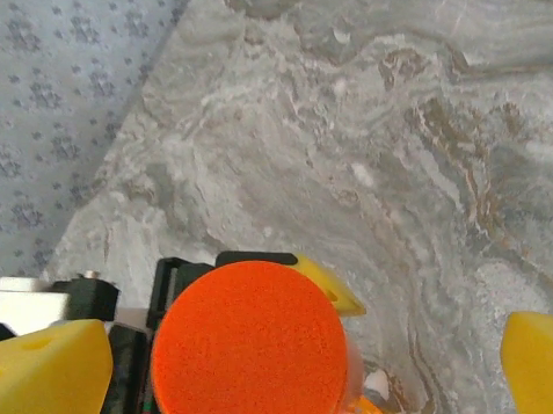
What is the remaining forward travel for the fingers to reach the round cap?
0.5 inches
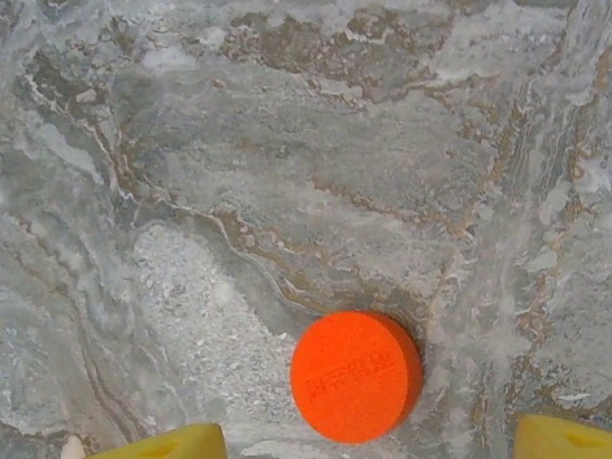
What is the remaining forward travel for the fingers to reach the orange cap at [355, 368]?
1) 2.4 inches
2) 4.9 inches
3) 3.4 inches
4) 1.7 inches
3)
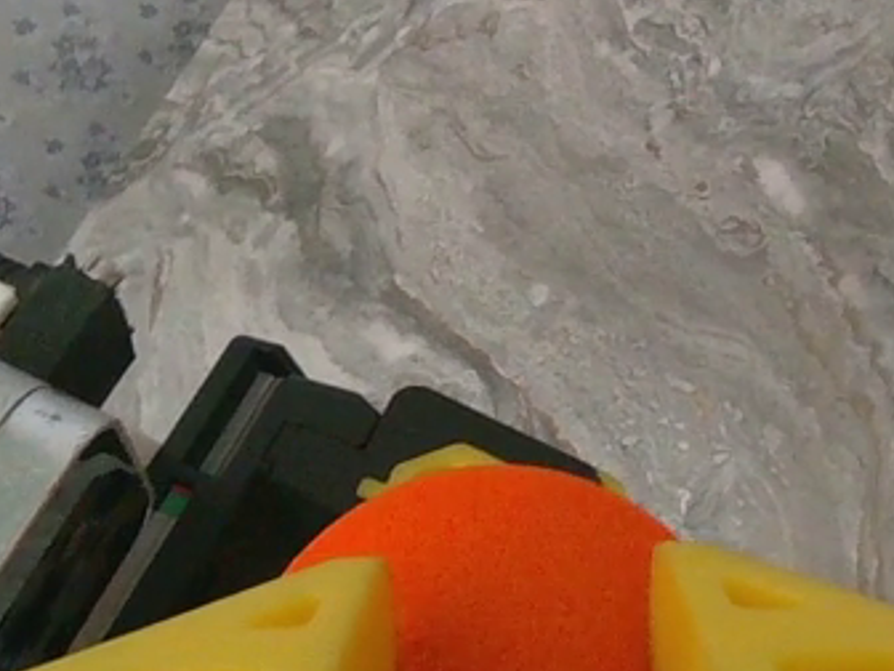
What is the remaining forward travel for the fingers to reach the marble?
1) 25.3 inches
2) 13.3 inches
3) 91.3 inches
4) 48.0 inches
2)
